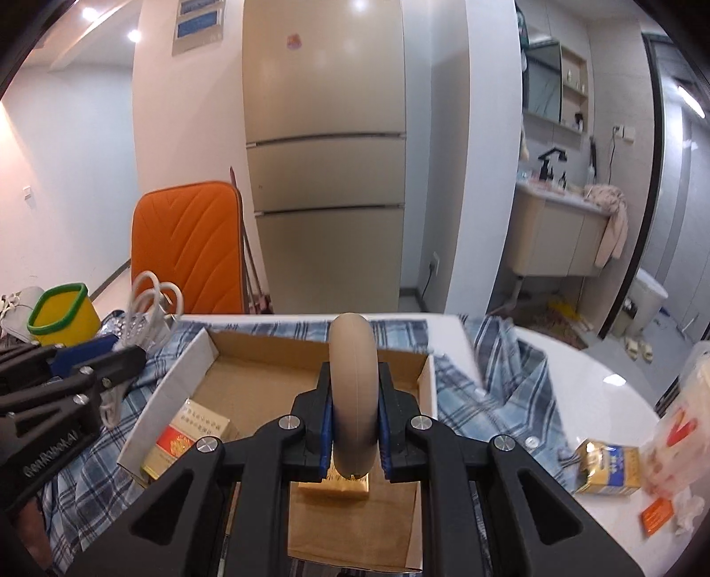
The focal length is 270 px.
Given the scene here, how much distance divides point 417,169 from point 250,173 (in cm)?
88.1

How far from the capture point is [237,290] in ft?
1.30

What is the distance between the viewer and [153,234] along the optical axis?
42.6 cm

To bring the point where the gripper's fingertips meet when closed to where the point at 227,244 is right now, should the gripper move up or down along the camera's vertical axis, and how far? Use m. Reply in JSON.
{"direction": "up", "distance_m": 0.120}

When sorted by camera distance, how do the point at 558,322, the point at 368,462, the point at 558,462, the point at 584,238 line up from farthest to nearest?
the point at 558,322 → the point at 584,238 → the point at 558,462 → the point at 368,462

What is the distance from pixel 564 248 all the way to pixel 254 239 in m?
1.57

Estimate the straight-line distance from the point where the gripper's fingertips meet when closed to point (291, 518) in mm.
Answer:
137

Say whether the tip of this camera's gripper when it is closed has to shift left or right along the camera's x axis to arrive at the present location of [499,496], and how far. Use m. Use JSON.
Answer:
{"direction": "right", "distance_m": 0.035}

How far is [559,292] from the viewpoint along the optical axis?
5.575ft

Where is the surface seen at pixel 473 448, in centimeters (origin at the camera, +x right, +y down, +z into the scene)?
(3.6, 4.5, 6.9)

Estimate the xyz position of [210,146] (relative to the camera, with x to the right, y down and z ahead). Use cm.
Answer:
(-75.3, -79.7, 111.5)

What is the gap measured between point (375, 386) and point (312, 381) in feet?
0.61

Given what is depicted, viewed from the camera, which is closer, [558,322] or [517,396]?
[517,396]

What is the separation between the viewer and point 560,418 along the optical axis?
0.652 ft

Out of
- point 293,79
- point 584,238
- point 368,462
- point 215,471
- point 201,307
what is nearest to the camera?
point 215,471

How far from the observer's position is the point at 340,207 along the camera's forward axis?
2.854 feet

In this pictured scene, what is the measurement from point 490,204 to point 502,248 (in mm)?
217

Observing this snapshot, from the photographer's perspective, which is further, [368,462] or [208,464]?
[368,462]

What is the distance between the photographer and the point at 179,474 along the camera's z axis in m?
0.05

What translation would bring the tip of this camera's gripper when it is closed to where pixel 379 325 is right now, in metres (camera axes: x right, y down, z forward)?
(0.030, -0.003, 0.216)

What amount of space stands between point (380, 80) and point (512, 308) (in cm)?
152.7

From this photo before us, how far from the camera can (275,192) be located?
825 mm

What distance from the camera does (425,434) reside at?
72mm

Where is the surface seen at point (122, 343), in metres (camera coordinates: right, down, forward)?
(-0.142, 0.027, 0.119)

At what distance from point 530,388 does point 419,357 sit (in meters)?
0.12

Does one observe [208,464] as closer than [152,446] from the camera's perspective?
Yes

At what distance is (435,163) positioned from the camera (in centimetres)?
117.2
